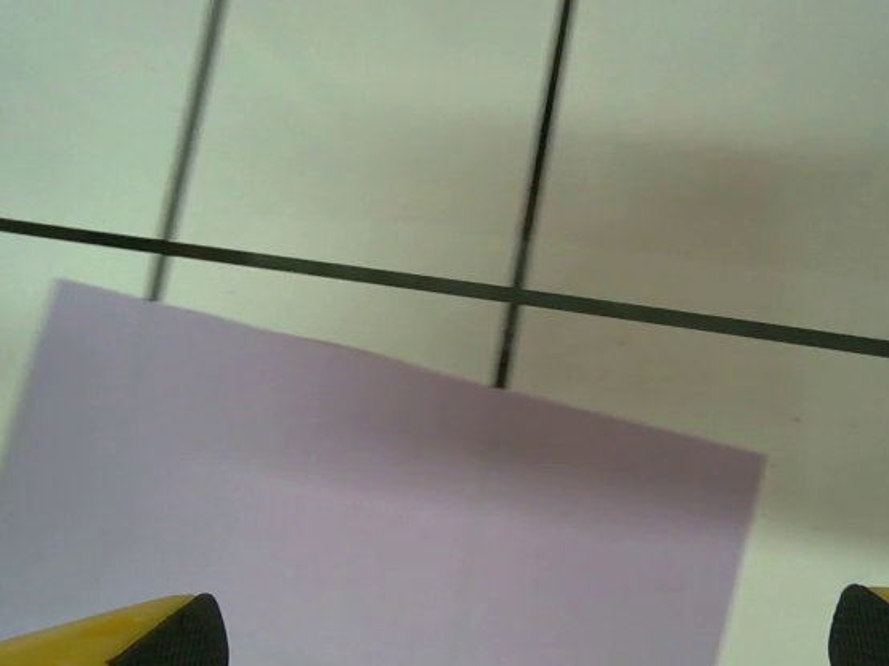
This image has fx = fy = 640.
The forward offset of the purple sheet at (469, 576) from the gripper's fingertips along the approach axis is 5 centimetres.
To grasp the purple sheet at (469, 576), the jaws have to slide left.
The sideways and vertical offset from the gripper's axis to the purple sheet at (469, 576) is 1 centimetre left and 4 centimetres down.
